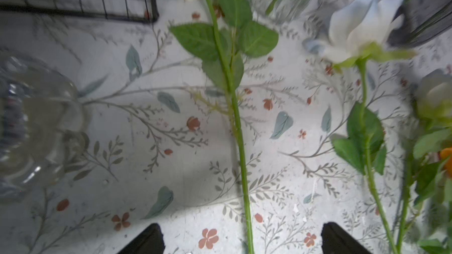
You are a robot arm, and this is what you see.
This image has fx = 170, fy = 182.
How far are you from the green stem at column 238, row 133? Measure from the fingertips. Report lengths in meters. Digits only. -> 0.081
